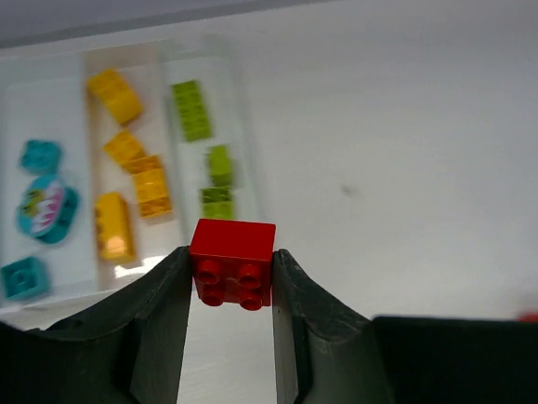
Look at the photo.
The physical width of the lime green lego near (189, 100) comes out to 28 mm.
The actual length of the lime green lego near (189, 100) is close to 66 mm.
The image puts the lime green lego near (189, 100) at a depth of 389 mm.
